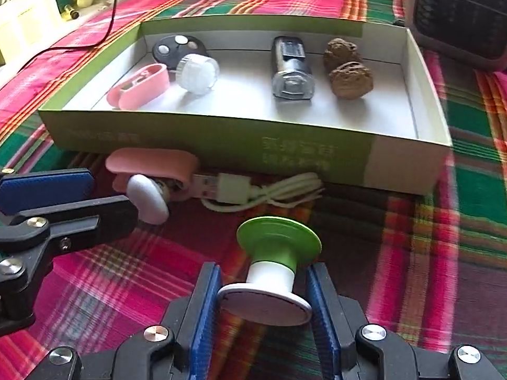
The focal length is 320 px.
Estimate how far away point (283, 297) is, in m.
0.095
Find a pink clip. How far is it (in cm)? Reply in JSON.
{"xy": [150, 79], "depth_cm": 21.4}
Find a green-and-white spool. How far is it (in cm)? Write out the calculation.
Pixel: (278, 245)
Endpoints: (262, 323), (278, 217)
Size in the image = sqrt((278 - 262)**2 + (323 - 217)**2) = 107 px
Physical size ~ 3.9 cm
Depth = focal length * physical size / size in the image = 320 * 3.9 / 107 = 11.7 cm
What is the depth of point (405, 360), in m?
0.065
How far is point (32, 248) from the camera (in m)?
0.081
